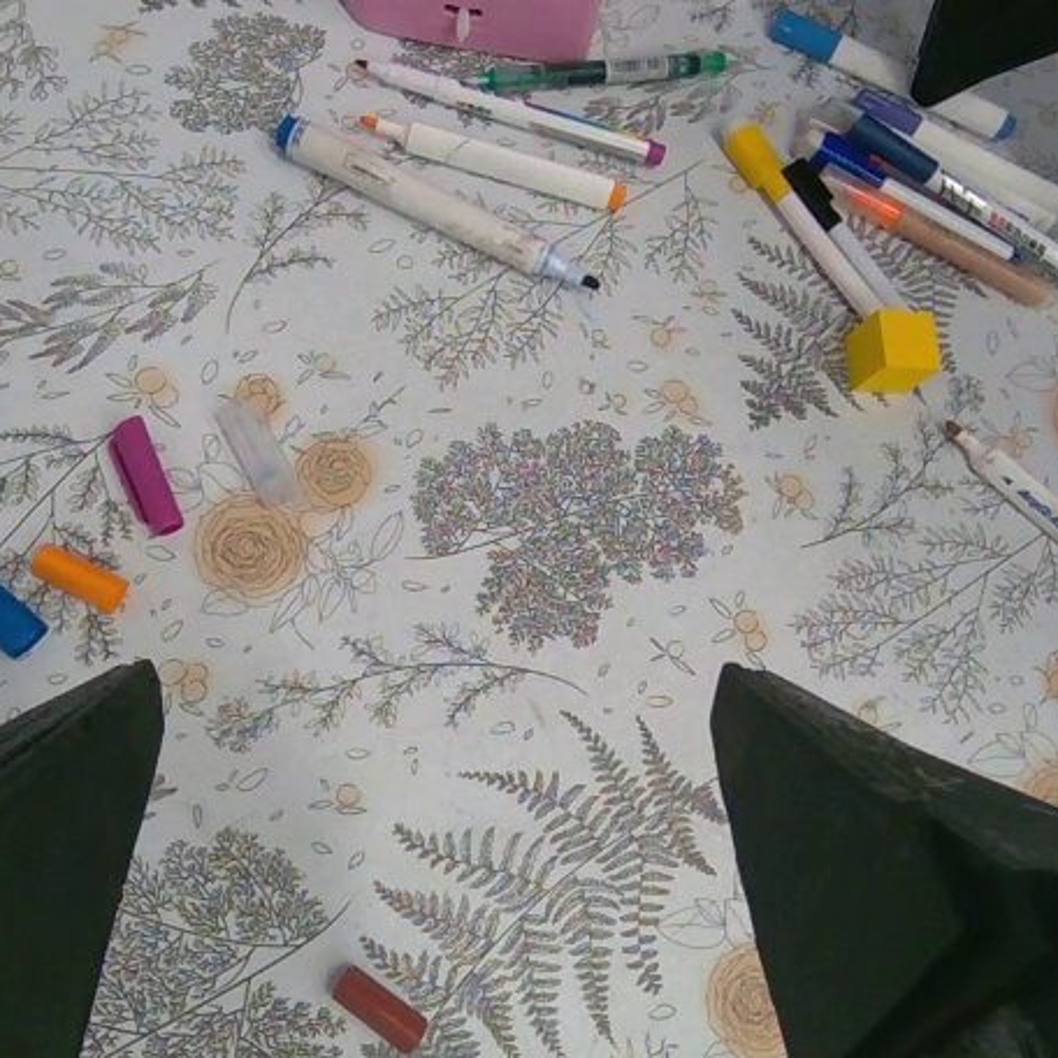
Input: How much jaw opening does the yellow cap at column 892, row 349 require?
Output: 1.4 inches
